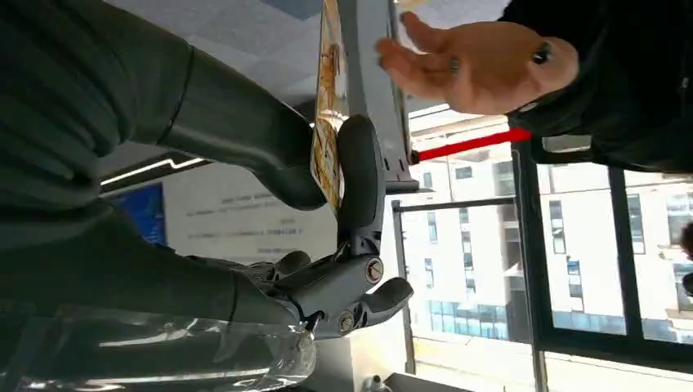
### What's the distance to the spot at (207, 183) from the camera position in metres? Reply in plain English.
4.56 m from the camera.

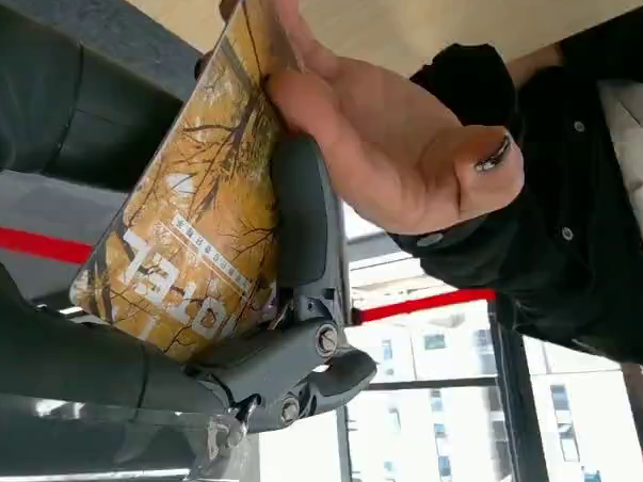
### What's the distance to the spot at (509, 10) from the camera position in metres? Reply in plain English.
0.45 m from the camera.

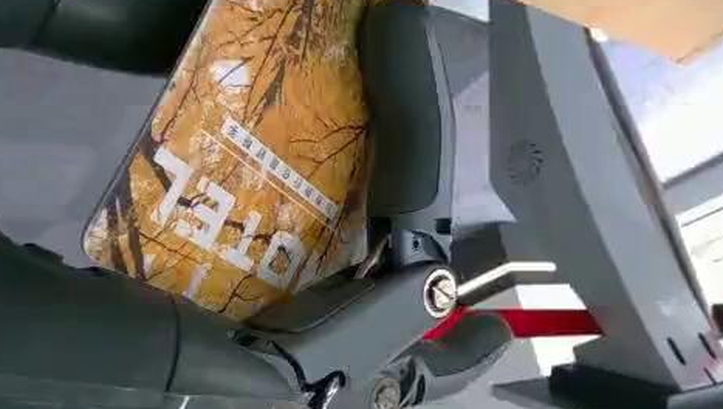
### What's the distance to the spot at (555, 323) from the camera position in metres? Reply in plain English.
1.17 m from the camera.

